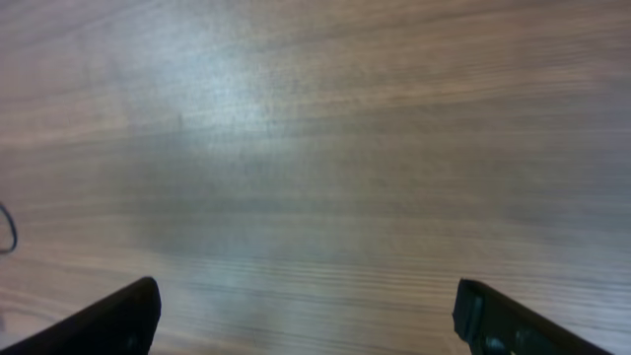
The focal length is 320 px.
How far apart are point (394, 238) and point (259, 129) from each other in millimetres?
139

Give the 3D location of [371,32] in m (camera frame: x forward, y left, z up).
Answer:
(0.221, -0.041, 0.100)

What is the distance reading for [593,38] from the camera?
0.184 metres

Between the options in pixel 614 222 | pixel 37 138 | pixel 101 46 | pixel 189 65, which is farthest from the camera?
pixel 37 138

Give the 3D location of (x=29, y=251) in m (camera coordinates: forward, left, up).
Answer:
(0.408, 0.365, -0.097)

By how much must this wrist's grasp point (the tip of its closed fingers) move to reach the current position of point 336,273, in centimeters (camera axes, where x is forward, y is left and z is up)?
(17.8, -2.1, -4.8)

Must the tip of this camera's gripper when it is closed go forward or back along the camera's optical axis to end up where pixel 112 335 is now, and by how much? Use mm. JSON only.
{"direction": "back", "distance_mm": 23}

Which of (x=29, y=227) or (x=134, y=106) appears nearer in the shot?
(x=134, y=106)

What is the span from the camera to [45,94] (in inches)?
13.18

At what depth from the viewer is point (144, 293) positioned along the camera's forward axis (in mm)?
85

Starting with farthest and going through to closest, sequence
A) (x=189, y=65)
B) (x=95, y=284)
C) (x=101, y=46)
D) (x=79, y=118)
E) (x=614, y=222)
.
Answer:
(x=95, y=284), (x=79, y=118), (x=101, y=46), (x=189, y=65), (x=614, y=222)

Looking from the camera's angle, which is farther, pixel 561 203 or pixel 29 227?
pixel 29 227

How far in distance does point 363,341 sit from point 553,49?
10.19 inches

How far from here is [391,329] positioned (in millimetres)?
268

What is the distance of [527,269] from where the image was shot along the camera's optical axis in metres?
0.224

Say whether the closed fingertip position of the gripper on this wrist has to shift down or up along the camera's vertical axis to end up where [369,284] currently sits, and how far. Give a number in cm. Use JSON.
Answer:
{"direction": "down", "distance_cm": 5.5}

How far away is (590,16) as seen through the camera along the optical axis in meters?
0.182

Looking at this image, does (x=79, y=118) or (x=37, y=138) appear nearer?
(x=79, y=118)

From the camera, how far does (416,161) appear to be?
0.231 m

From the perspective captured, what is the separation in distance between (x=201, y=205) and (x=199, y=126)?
0.243ft

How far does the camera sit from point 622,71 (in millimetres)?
183

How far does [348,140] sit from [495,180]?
10.6cm

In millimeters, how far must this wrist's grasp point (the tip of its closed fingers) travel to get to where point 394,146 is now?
162

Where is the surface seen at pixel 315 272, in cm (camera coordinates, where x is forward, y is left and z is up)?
(27.9, -0.2, -8.4)

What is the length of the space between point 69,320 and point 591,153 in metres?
0.263

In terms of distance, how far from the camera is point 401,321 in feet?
0.865

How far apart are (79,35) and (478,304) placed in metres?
0.384
